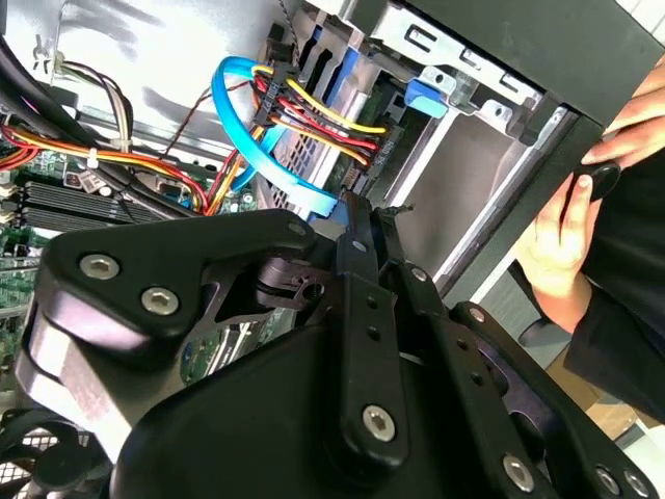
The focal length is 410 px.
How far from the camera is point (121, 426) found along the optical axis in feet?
0.207

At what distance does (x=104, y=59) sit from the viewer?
0.257 metres

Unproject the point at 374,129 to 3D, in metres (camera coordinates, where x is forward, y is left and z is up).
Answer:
(0.164, -0.017, 0.047)

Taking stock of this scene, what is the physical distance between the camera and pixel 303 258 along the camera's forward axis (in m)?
0.110

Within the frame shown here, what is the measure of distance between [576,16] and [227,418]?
17.1cm

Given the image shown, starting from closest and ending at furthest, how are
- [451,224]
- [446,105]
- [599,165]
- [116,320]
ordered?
[116,320] → [446,105] → [451,224] → [599,165]

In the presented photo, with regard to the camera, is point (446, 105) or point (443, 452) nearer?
point (443, 452)

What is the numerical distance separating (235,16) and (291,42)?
42 millimetres

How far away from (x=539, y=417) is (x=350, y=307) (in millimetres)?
53

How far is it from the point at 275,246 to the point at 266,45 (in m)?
0.195

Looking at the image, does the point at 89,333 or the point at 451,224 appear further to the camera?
the point at 451,224

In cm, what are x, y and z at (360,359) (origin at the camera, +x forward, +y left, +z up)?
(7.4, -0.5, -2.0)

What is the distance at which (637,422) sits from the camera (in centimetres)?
275.7

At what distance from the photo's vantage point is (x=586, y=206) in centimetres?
39.3

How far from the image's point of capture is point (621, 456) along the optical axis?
85 mm

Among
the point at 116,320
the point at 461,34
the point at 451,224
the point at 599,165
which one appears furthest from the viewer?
the point at 599,165

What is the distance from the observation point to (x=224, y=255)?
0.293 feet

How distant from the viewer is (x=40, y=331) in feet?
0.234

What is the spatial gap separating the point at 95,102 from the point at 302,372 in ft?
0.895

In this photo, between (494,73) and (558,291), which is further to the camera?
(558,291)

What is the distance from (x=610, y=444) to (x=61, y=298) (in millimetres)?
111

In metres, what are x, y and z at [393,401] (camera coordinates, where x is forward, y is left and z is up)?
(0.069, -0.010, -0.026)

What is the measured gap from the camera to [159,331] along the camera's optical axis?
66mm
